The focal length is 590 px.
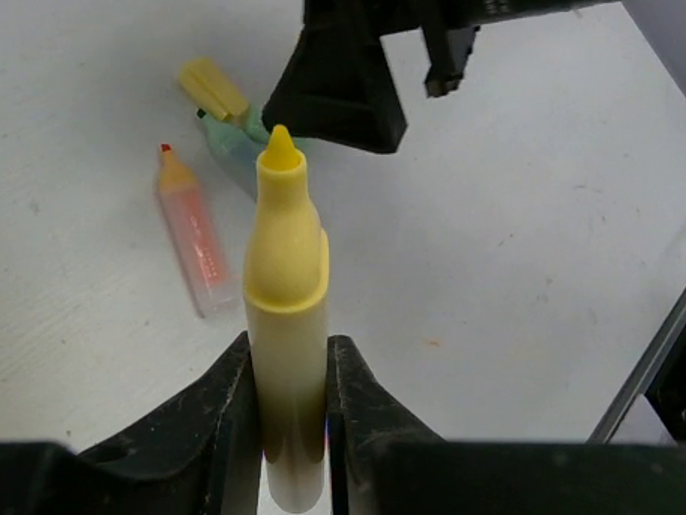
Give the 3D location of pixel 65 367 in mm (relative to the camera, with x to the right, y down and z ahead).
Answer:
(-140, 55, 289)

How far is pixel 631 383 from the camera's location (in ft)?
1.600

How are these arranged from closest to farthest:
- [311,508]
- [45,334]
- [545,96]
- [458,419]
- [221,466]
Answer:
[311,508]
[221,466]
[45,334]
[458,419]
[545,96]

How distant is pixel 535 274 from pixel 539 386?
0.288 feet

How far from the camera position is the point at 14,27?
32.4 cm

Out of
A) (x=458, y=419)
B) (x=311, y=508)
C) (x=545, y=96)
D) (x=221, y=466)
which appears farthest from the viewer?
(x=545, y=96)

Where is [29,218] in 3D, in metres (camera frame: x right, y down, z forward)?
(-0.163, -0.020, 0.300)

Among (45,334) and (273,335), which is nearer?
(273,335)

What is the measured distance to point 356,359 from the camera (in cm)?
12.1

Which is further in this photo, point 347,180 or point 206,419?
point 347,180

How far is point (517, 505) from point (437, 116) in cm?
45.1

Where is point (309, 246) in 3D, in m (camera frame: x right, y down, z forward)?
(-0.005, -0.002, 0.090)

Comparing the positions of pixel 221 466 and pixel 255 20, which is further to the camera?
pixel 255 20

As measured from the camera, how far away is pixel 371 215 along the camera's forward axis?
0.406m

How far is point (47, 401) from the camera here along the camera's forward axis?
281 mm

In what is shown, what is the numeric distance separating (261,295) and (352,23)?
0.161m

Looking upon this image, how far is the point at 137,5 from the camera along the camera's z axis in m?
0.365

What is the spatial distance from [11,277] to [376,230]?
224 millimetres

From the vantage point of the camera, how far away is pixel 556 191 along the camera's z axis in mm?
505

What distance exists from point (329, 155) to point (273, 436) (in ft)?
1.093

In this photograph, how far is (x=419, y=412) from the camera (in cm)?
38.1

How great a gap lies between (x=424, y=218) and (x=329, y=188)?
7.7cm

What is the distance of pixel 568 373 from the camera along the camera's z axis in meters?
0.455
